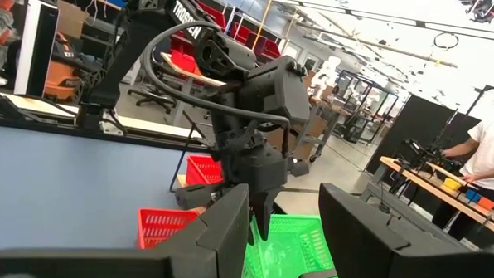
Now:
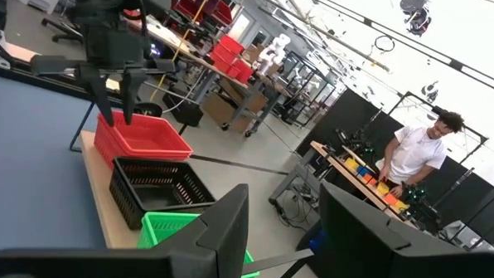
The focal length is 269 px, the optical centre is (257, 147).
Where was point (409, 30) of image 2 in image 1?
[474, 19]
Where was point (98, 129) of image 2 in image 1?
[188, 170]
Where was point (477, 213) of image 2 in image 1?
out of view
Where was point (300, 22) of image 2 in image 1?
[347, 40]
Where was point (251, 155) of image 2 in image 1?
[319, 180]
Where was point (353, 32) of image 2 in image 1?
[406, 37]
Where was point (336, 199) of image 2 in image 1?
on the gripper
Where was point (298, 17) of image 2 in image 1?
[344, 35]
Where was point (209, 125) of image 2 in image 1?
hidden
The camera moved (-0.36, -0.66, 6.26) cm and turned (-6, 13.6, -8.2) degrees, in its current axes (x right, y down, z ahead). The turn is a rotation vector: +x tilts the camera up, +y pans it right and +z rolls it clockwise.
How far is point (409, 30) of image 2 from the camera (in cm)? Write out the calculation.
Match in image 1: (474, 19)
Lens distortion: small
Corrected for the turn = (474, 19) rotated by (6, -13.6, 8.2) degrees = (406, 31)
Disparity in x = 406 - 409 = -3 px, too small to triangulate
Depth ~ 361.3 cm
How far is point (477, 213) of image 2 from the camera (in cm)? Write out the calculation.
Match in image 1: out of view, so can't triangulate
Depth ~ 285.8 cm
